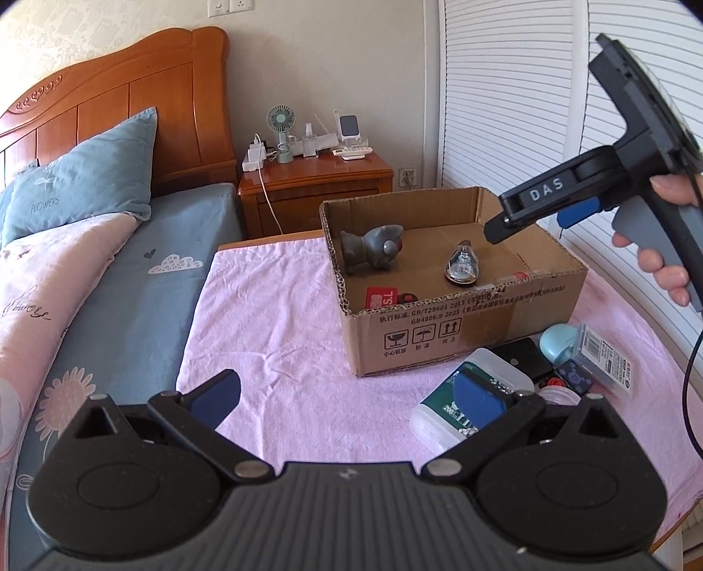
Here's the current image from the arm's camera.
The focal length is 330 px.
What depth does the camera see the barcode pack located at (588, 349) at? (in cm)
24.9
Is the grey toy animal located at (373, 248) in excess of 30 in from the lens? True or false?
false
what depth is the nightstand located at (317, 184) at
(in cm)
93.2
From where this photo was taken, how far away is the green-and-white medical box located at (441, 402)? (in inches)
8.6
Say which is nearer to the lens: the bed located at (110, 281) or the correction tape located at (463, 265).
correction tape
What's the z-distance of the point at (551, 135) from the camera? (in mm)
633
